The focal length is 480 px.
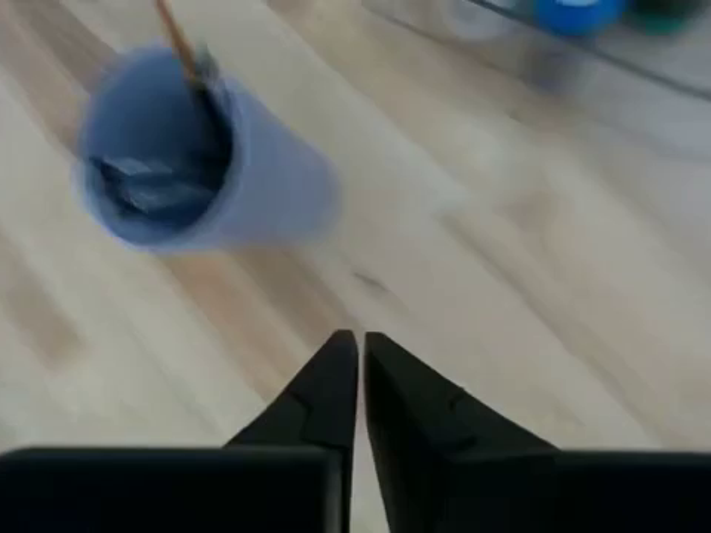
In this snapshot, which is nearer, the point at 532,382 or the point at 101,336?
the point at 532,382

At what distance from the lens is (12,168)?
34.5cm

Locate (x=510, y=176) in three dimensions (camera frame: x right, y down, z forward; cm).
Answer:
(8.2, -4.8, 26.3)

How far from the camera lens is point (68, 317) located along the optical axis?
0.33 metres

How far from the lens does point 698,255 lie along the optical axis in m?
0.24

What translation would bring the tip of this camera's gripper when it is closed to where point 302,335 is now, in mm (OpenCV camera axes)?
(-33, 23, 182)

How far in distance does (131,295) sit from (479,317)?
0.751 feet

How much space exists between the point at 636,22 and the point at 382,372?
0.25 metres

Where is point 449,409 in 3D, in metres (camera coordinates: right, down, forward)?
(0.013, 0.021, 0.070)

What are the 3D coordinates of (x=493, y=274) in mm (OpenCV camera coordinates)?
(74, 5, 266)

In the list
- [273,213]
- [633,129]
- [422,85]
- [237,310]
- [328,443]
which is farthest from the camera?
[237,310]

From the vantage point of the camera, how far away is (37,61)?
0.34 m

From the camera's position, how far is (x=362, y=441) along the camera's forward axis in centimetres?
28.4

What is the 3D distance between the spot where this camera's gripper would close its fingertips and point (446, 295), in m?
0.17

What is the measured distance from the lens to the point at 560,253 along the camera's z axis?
0.26 m

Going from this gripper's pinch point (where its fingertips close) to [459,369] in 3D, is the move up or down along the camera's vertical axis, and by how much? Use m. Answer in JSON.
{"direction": "down", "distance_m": 0.037}

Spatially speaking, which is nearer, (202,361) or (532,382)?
(532,382)

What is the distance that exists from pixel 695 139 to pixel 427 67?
0.14 metres

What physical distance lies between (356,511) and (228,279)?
0.530ft

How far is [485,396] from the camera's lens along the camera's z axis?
0.27m

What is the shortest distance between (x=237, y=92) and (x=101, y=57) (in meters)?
0.23

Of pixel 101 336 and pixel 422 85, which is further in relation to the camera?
pixel 101 336

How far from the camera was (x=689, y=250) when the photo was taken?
245 mm

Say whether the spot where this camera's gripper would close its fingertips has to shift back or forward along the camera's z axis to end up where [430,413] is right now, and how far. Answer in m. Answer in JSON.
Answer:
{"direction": "back", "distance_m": 0.041}

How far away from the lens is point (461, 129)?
26.9cm

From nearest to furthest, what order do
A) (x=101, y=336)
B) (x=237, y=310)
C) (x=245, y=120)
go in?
(x=245, y=120) < (x=237, y=310) < (x=101, y=336)

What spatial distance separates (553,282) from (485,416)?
0.684ft
